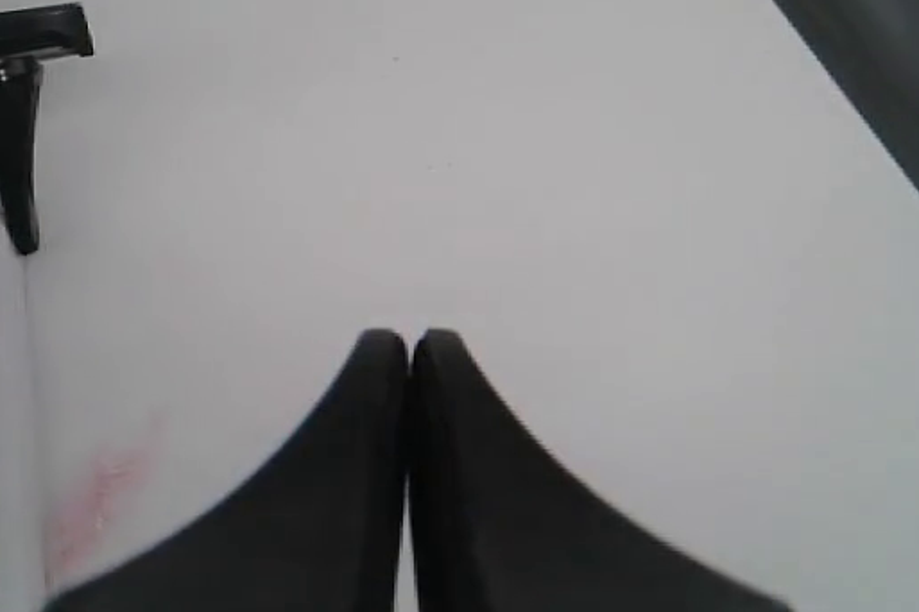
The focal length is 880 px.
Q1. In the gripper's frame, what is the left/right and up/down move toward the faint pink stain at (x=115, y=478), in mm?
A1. 104 mm left, 141 mm down

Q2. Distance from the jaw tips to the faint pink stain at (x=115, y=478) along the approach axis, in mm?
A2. about 171 mm

